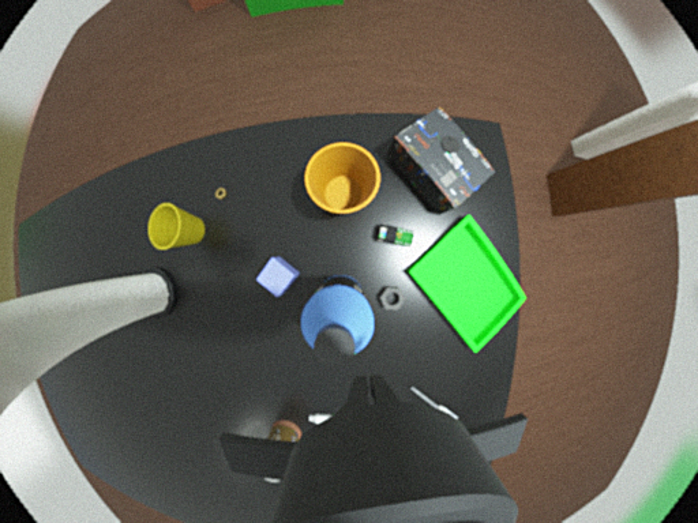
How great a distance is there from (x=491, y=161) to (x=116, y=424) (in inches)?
43.84

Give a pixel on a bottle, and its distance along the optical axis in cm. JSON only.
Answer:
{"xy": [337, 311], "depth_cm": 20.6}

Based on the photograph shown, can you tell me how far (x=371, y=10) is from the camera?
111.7 centimetres

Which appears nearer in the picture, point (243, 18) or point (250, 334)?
point (250, 334)

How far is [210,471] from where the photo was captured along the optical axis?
39.2cm

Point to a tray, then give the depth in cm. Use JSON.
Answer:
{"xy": [468, 282], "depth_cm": 37.8}

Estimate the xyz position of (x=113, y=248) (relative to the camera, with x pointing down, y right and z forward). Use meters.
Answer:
(-0.028, -0.500, 0.373)

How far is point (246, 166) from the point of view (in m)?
0.372

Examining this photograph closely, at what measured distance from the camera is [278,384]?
1.260 ft

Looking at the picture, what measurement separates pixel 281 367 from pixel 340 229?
0.243 meters

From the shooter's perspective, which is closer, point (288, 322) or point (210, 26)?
point (288, 322)

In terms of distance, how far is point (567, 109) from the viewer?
115.0cm

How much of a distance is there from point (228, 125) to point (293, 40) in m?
0.712

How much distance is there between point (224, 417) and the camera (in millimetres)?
386

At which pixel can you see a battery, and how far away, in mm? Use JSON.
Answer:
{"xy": [396, 236], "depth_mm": 352}

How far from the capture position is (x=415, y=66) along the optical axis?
3.733 ft

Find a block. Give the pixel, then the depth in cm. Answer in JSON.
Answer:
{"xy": [277, 275], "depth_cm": 33.9}

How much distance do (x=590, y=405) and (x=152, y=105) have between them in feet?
13.860

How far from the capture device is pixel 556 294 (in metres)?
1.191

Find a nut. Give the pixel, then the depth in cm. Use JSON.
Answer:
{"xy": [398, 298], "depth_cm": 37.0}

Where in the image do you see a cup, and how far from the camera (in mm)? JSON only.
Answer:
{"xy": [342, 177], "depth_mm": 370}

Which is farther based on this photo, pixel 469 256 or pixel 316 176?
pixel 469 256

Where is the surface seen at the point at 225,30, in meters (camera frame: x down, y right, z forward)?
(-1.652, -0.882, 1.110)
